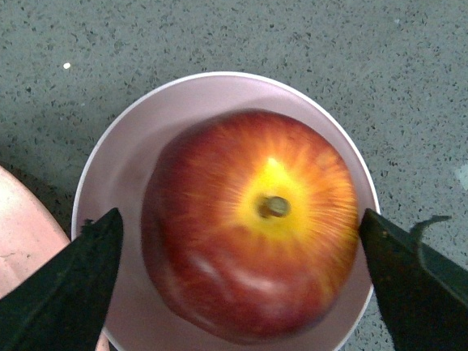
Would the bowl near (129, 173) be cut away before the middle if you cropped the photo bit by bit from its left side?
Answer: yes
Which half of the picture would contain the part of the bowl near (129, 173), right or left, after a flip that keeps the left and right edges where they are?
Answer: left
